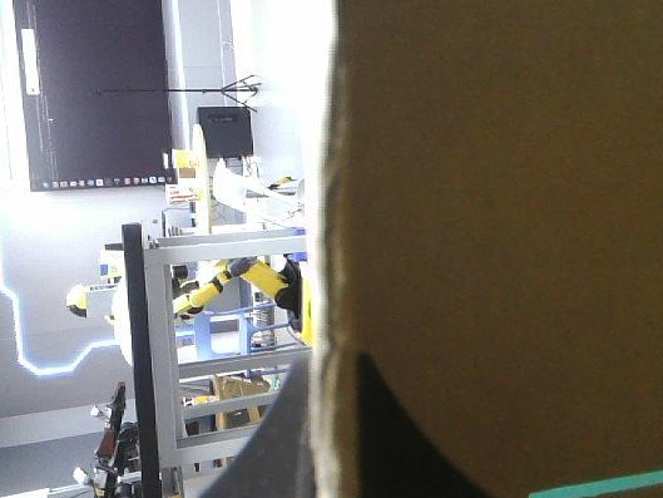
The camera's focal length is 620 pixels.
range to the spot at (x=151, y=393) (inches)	95.3
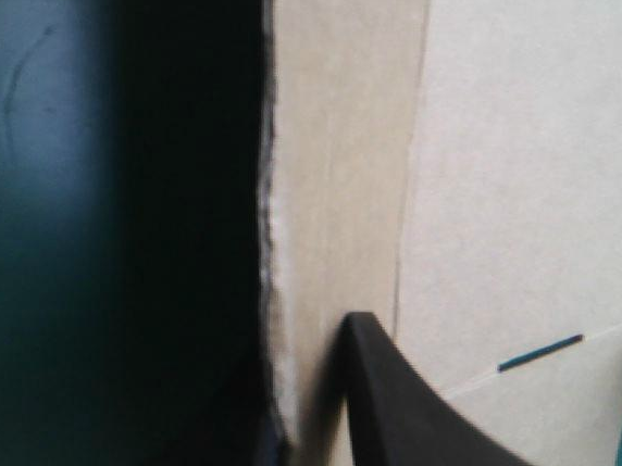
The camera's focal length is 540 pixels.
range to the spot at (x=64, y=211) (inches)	4.5
